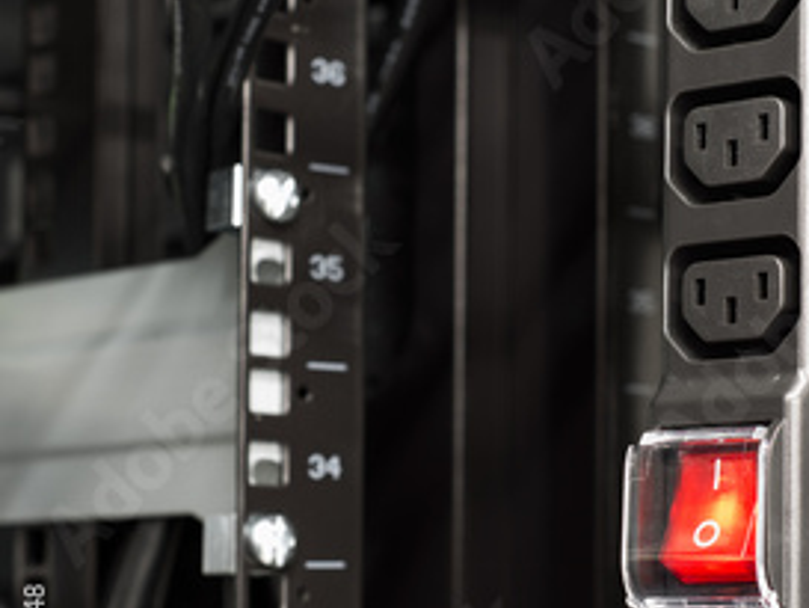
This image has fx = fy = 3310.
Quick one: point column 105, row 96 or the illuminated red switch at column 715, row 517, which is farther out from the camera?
point column 105, row 96
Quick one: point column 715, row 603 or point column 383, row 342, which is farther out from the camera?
point column 383, row 342
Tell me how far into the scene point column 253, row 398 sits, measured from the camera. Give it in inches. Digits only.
31.7
